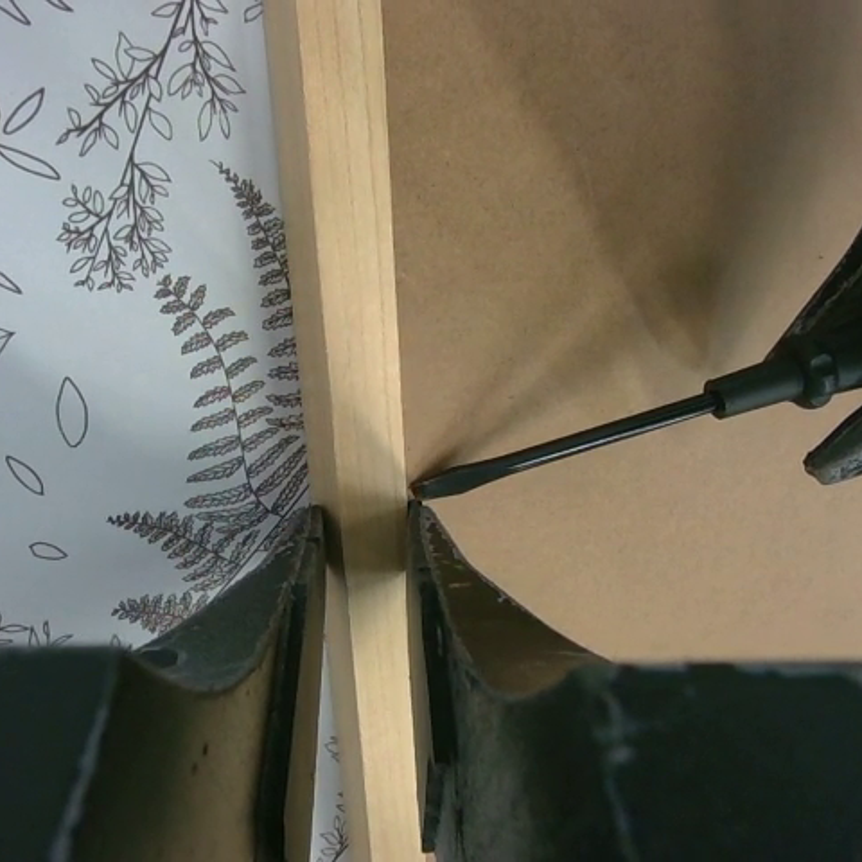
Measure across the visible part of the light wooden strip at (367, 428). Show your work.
Actual size: about 1.9 cm
Opposite edges: (307, 432), (401, 426)
Apparent size = sqrt((401 - 307)^2 + (432 - 426)^2) = 94 px
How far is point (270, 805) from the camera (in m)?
0.06
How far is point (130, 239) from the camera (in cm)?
12.0
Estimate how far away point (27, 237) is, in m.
0.11
